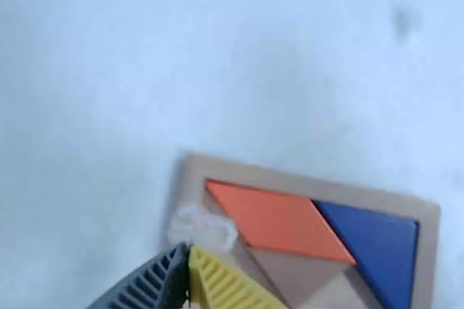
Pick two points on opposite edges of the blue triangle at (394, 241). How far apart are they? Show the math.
Physical span ≈ 3.3 cm
Opposite edges: (357, 267), (416, 228)
Span in pixels = √((416 - 357)² + (267 - 228)²) = 71 px
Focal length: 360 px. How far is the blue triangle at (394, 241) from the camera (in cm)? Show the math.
Distance = focal length × physical span / span in pixels = 360 × 3.3 / 71 = 16.7 cm
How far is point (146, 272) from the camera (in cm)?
10.9
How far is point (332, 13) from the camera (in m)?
0.178
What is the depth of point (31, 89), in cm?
16.9
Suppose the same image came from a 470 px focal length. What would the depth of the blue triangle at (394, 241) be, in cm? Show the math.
Distance = focal length × physical span / span in pixels = 470 × 3.3 / 71 = 21.8 cm
